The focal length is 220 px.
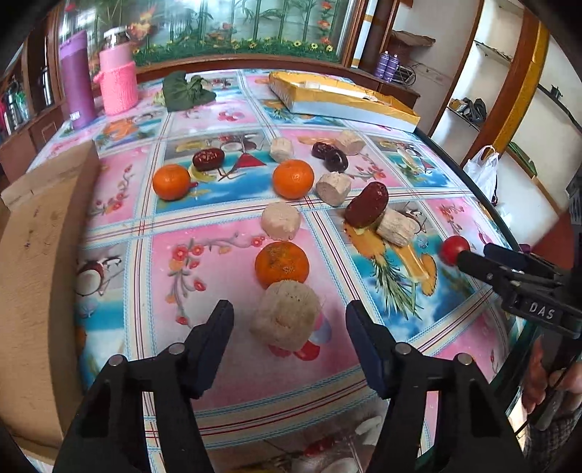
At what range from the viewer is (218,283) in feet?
0.455

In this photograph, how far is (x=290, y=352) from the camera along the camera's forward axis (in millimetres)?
120

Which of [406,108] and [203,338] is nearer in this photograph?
[203,338]

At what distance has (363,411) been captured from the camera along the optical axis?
0.328ft

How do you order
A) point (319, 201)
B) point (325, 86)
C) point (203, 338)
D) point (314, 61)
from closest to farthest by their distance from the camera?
point (203, 338), point (319, 201), point (325, 86), point (314, 61)

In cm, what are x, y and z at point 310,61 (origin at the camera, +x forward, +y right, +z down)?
(100.3, 12.2, -110.1)

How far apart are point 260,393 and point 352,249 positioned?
12.4cm

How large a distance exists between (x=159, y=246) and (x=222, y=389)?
0.109 metres

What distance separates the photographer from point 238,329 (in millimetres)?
124

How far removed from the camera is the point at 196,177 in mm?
196

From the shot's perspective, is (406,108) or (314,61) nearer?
(406,108)

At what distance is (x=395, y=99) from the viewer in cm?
41.7

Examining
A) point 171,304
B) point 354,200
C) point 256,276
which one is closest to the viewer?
point 171,304

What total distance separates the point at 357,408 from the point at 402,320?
0.071m

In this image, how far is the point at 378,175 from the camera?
0.249 meters

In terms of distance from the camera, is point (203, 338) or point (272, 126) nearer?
point (203, 338)

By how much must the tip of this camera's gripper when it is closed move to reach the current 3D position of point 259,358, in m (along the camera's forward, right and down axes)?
(-0.015, -0.017, 0.030)

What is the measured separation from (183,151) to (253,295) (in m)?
0.188

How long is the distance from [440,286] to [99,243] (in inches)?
11.68

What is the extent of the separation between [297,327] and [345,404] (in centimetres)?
6.0

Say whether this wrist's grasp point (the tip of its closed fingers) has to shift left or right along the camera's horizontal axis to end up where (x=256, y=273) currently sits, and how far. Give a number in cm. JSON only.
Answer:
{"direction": "left", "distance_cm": 2.0}

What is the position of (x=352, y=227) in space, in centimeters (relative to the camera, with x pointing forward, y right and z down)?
(18.9, 5.4, -1.5)

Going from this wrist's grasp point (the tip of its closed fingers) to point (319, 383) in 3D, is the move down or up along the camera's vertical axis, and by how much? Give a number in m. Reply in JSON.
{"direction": "down", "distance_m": 0.045}

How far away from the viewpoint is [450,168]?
1.100 feet

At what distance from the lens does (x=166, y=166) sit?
163mm

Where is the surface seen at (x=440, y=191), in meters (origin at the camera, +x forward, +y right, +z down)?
(0.266, 0.219, -0.077)

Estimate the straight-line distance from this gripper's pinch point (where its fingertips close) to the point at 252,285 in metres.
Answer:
0.028
